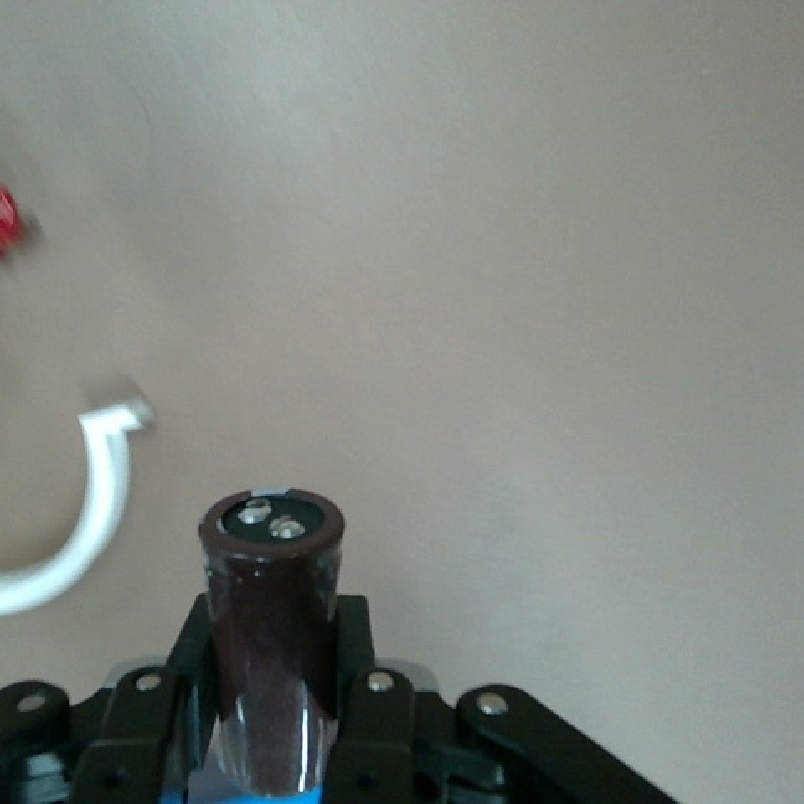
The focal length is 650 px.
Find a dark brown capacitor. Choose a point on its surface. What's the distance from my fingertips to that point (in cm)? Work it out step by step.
Where the fingertips would meet: at (279, 654), depth ≈ 16.4 cm
Dark brown capacitor: at (268, 644), depth ≈ 13.0 cm
Forward = object depth - fingertip depth = 13.0 - 16.4 = -3.4 cm
Right of the fingertips ≈ 0.0 cm
Down from the fingertips ≈ -1.5 cm
Total distance = sqrt(forward^2 + right^2 + down^2) = sqrt((-3.4)^2 + 0.0^2 + (-1.5)^2) = 3.7 cm
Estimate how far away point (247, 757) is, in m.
0.141
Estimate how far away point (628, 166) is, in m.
0.311
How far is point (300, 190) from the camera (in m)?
0.318
